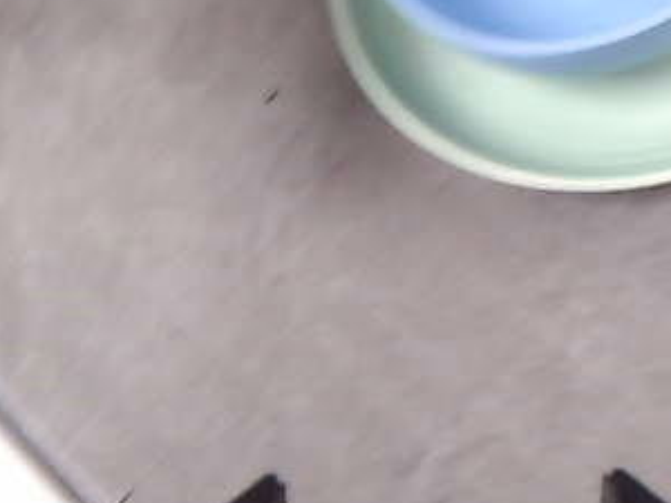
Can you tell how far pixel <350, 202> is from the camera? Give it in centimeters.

36.0 cm.

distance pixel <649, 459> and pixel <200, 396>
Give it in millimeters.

154 mm.

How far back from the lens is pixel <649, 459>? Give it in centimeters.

29.1 cm.

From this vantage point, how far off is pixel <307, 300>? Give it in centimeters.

35.3 cm.

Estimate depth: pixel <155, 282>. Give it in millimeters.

378 mm.

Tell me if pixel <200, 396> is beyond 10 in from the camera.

Yes.

